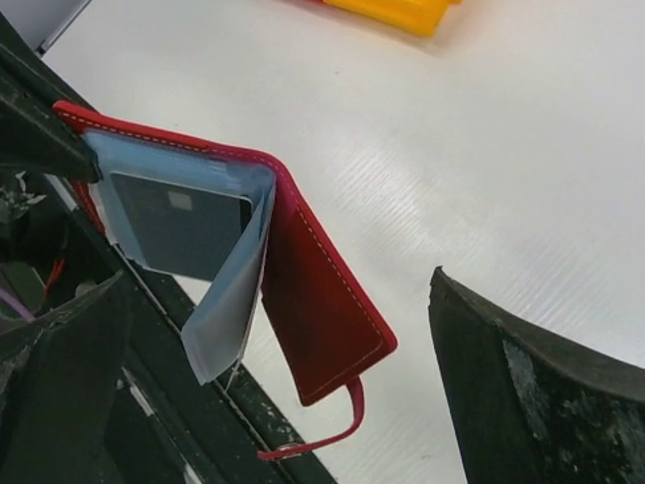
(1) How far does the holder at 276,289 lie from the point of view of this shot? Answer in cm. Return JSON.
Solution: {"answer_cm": 20.4}
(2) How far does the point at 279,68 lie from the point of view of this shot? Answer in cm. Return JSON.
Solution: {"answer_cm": 53.5}
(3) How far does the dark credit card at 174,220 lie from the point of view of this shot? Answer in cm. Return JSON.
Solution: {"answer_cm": 20.3}
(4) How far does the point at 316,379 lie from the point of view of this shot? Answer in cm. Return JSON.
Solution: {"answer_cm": 20.2}
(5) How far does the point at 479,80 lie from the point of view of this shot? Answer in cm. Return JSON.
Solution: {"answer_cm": 46.8}
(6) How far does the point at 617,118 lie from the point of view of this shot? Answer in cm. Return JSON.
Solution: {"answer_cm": 42.5}
